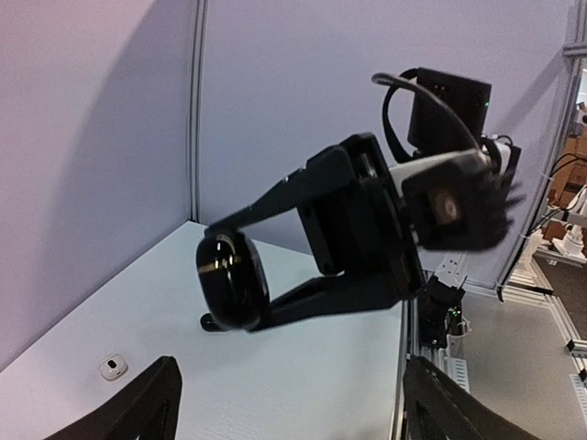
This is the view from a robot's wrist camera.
Less than 0.4 metres from the camera: is that where the point at 500,265 is? No
Could you figure out which of the point at 433,136 and the point at 133,75 is farther away? The point at 133,75
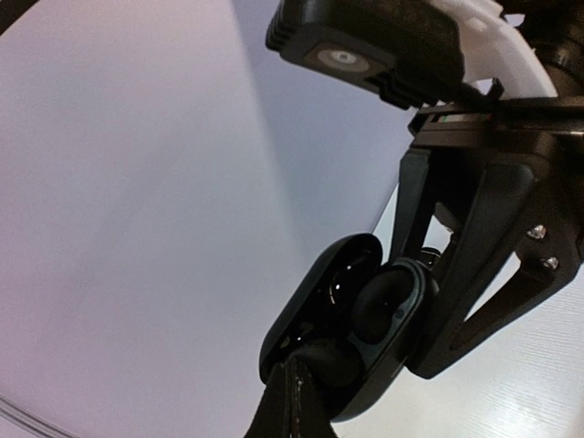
Less than 0.098 metres from the camera: is that where the point at 317,13 is? Yes
Could you figure out which of the point at 364,322 and the point at 125,183 is farther away? The point at 125,183
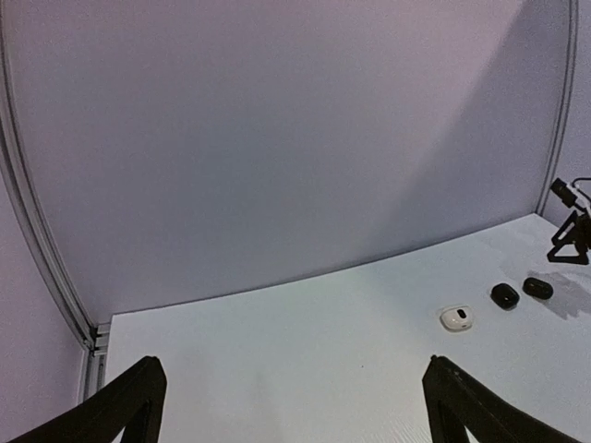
Less than 0.5 metres from the camera: is that where the point at 163,213 is? Yes
Could you figure out which of the point at 66,363 and the point at 460,204 is farther away? The point at 460,204
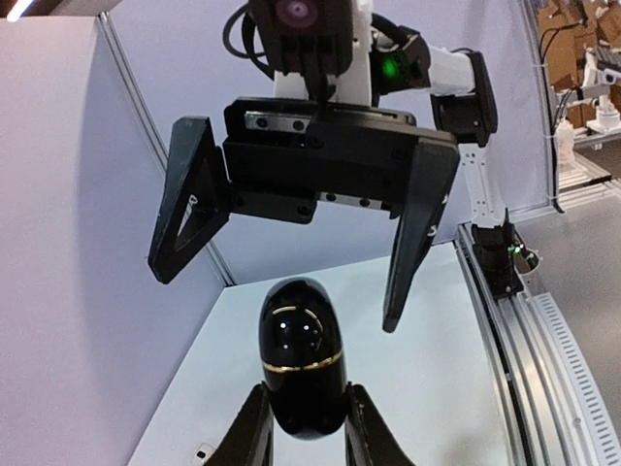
Less than 1 metre from the camera: is that where the point at 184,410 is? Yes
Could you figure out which of the point at 175,401 and the point at 484,322 is farther away? The point at 175,401
